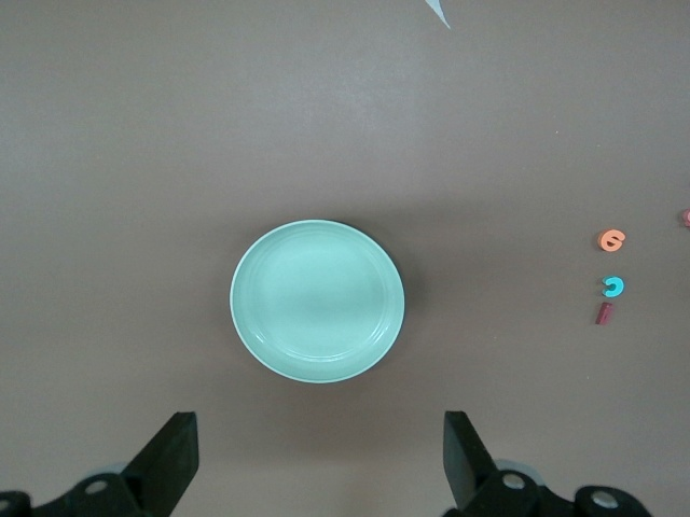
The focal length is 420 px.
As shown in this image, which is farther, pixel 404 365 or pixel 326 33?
pixel 404 365

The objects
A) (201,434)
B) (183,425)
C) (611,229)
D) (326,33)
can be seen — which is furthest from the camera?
(201,434)

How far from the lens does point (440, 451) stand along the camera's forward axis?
55.1cm

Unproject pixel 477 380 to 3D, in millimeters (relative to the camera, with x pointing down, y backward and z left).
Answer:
(148, -523, -162)

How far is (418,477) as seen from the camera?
0.56 metres

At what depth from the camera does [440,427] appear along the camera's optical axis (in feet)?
1.77

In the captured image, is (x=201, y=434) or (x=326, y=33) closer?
(x=326, y=33)

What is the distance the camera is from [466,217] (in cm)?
47.1

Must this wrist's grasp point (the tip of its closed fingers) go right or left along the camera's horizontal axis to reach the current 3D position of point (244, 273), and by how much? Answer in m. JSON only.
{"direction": "left", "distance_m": 0.107}

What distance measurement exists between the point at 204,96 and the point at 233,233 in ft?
0.49

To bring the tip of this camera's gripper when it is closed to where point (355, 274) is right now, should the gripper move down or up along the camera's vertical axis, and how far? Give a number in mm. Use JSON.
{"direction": "up", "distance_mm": 49}

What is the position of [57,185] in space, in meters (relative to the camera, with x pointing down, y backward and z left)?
(-0.087, -0.466, 0.327)

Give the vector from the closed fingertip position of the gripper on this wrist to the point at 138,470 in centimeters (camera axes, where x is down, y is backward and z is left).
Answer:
(-0.5, 5.0, 4.7)

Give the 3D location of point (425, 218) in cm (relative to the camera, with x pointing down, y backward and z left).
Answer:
(-5.1, -47.2, -8.7)

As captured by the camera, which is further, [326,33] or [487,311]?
[487,311]

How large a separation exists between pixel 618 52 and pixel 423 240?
10.86 inches

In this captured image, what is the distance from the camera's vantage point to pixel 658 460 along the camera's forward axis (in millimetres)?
551

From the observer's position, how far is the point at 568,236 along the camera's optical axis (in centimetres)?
47.5

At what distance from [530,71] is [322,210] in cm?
26.2

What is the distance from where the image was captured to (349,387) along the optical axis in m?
0.53

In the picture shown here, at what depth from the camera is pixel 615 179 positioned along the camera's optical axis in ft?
1.50

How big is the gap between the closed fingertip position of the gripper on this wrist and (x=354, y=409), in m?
0.39

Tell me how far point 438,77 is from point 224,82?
0.22m

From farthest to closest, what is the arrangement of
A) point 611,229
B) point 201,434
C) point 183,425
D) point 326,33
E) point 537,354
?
1. point 201,434
2. point 537,354
3. point 611,229
4. point 326,33
5. point 183,425

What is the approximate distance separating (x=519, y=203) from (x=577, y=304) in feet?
0.48

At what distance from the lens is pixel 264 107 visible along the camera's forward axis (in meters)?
0.44

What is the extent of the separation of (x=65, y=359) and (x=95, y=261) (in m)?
0.14
